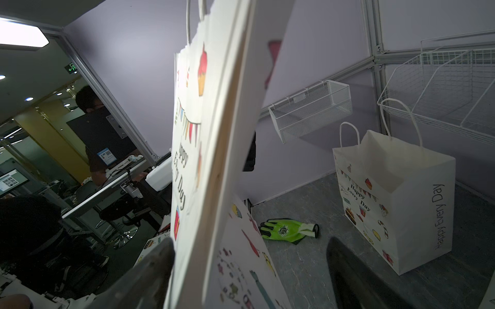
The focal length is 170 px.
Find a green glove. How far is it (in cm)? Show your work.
Location: (287, 230)
Endpoints: (287, 241), (291, 219)
Span in pixels = sqrt((291 - 287)^2 + (241 - 219)^2) = 22 px
True span ≈ 8.1 cm
Depth = focal length * true span / span in pixels = 170 * 8.1 / 22 = 62.6 cm
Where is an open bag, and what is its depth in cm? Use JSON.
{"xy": [393, 203], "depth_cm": 34.3}
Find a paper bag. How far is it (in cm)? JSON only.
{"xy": [214, 160], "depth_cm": 6.6}
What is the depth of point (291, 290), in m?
0.512
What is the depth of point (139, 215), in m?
1.389
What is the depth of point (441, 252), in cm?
42.6
